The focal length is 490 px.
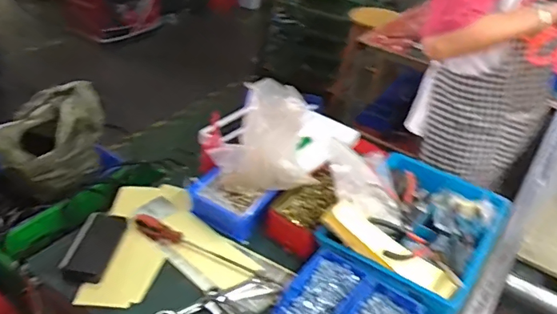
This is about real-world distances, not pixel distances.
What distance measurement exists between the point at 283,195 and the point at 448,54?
47.9 cm

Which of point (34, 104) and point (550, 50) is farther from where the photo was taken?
point (34, 104)

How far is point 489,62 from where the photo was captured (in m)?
1.124

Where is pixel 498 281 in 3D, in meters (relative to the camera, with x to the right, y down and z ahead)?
(0.460, 0.260, 1.024)

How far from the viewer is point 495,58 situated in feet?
3.643

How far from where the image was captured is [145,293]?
87.3 centimetres

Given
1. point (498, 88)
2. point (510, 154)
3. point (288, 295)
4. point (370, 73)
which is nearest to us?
point (288, 295)

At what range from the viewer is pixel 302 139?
1.275m

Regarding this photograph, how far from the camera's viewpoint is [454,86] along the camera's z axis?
1215 millimetres

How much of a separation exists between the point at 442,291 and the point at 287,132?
1.360 ft

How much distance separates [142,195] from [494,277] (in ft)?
2.523

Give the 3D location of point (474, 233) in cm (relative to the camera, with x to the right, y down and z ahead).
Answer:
(39.3, 15.4, 98.5)

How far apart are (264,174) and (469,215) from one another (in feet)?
1.431

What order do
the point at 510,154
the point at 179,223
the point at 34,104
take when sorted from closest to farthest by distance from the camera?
the point at 179,223 → the point at 510,154 → the point at 34,104

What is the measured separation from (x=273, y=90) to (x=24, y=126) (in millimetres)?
1116

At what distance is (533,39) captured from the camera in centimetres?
105.9

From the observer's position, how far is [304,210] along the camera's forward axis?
1.053 m

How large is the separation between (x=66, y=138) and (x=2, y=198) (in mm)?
374

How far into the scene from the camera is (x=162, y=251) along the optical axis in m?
0.948

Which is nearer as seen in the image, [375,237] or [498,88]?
[375,237]

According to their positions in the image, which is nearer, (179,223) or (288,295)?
(288,295)

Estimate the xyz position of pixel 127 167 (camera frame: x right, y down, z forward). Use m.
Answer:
(-0.529, 0.038, 1.720)

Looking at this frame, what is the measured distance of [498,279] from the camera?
1.031 meters
